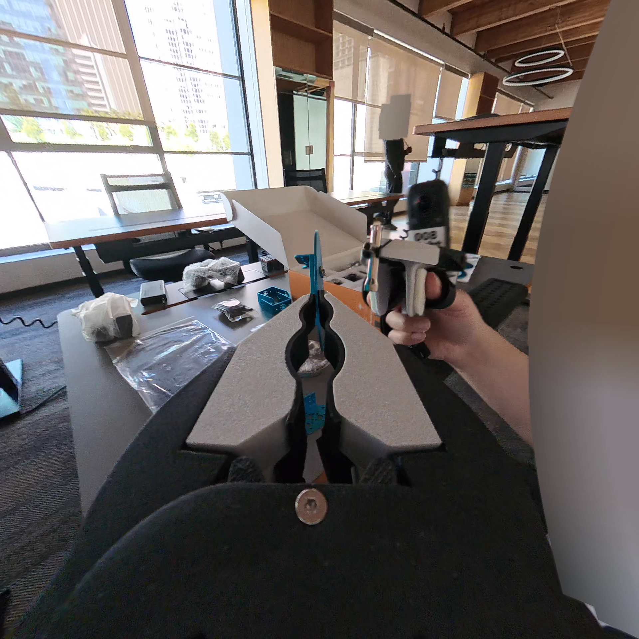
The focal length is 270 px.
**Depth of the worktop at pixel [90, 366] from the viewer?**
0.47 meters

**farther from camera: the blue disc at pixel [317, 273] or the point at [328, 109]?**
the point at [328, 109]

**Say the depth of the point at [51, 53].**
2.30 meters

